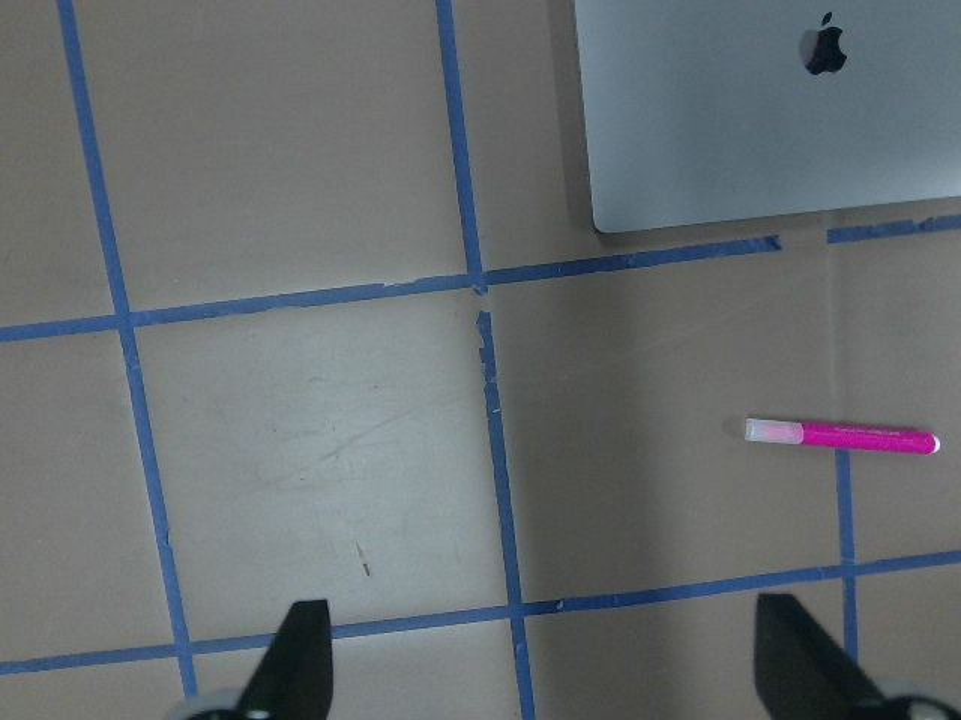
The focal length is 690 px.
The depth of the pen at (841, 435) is 47.8 cm.
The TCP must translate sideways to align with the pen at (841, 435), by 23.3 cm right.
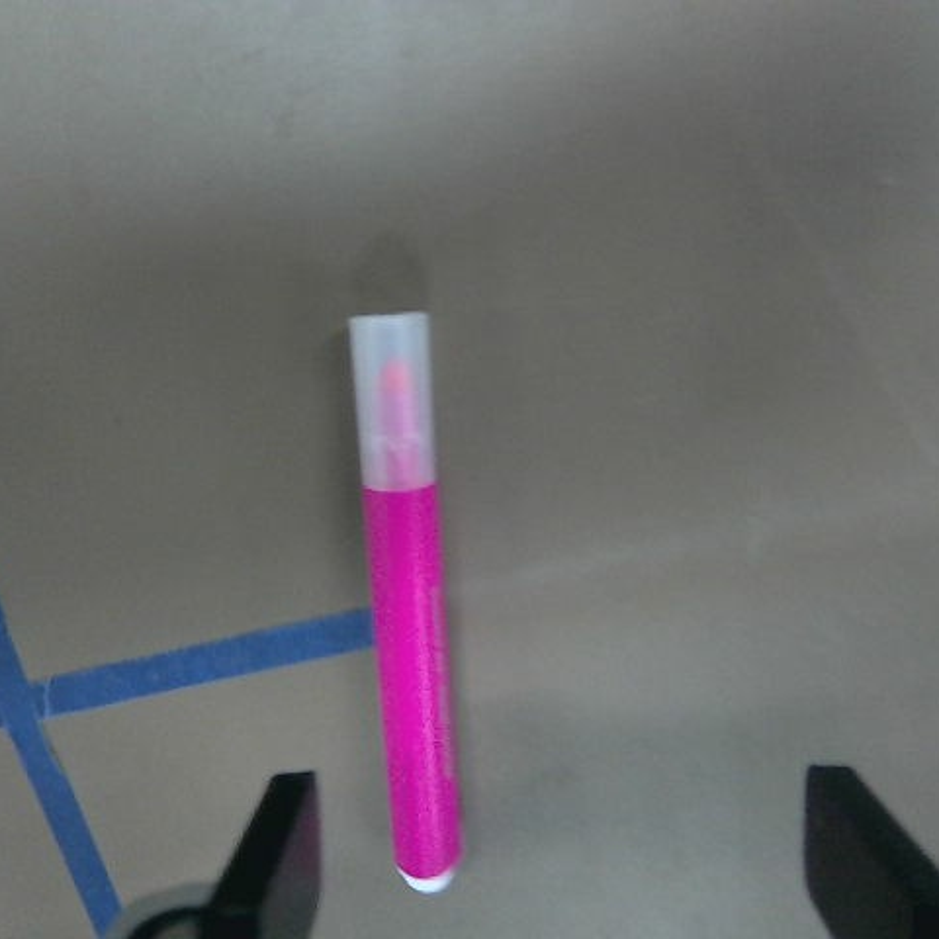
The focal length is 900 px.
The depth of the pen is 22.2 cm.
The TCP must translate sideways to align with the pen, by 3.2 cm left.
